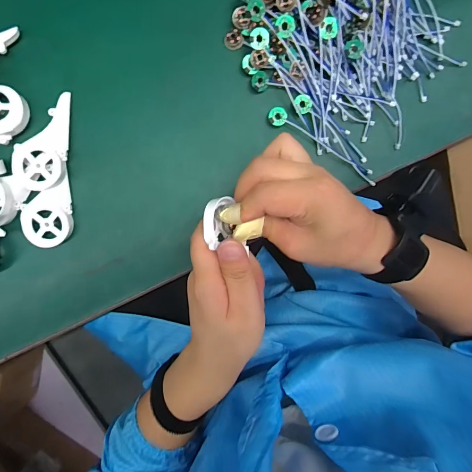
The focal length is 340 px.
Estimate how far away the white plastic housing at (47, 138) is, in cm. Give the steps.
Opposite edges: (70, 107), (12, 172)
Physical span ~ 8.2 cm
Span in pixels = sqrt((70 - 12)**2 + (172 - 107)**2) = 87 px
Depth = focal length * physical span / span in pixels = 340 * 8.2 / 87 = 32.0 cm
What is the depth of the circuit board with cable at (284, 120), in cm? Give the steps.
Opposite edges: (267, 119), (374, 183)
Physical span ~ 12.4 cm
Span in pixels = sqrt((374 - 267)**2 + (183 - 119)**2) = 125 px
Depth = focal length * physical span / span in pixels = 340 * 12.4 / 125 = 33.7 cm
